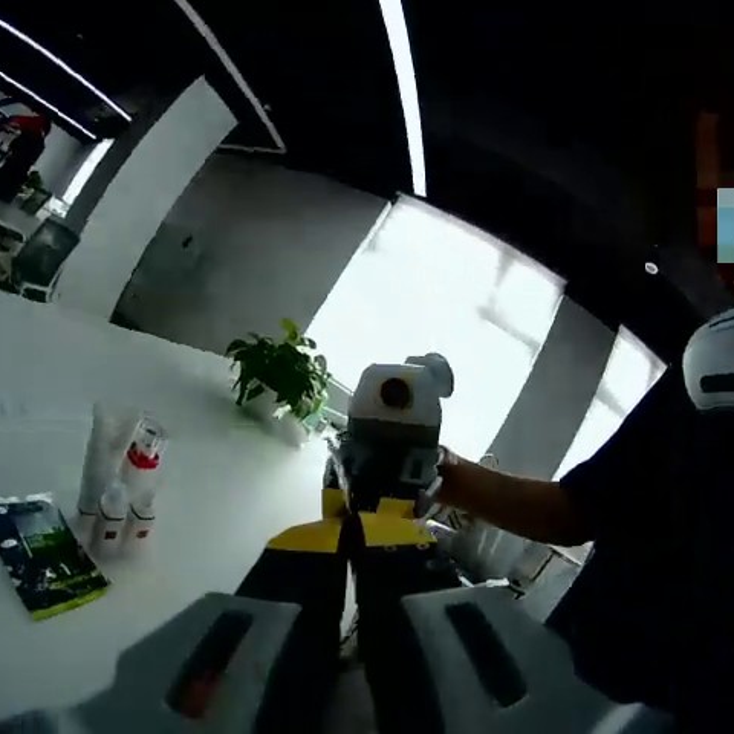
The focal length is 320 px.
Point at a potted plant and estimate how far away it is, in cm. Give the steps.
Position in the image: (282, 378)
Opposite edges: (257, 413), (298, 331)
Span in pixels = sqrt((298 - 257)**2 + (413 - 331)**2) = 92 px
Physical span ~ 34.3 cm
Depth = focal length * physical span / span in pixels = 320 * 34.3 / 92 = 119.3 cm
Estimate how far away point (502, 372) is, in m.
2.340
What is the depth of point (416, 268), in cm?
262.8
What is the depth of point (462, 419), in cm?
237.9
